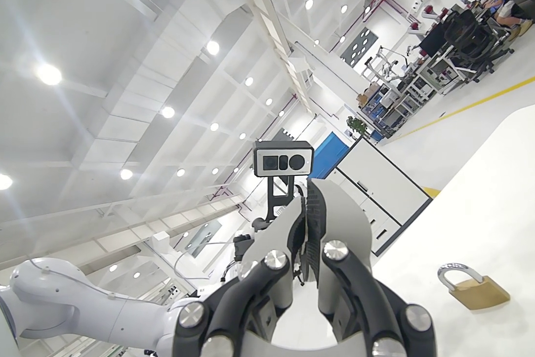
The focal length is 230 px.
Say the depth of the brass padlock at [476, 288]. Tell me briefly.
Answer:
The distance from the camera to the brass padlock at [476, 288] is 22.5 cm.
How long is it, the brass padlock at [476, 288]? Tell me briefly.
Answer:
Physically, the brass padlock at [476, 288] is about 6.5 cm in length.
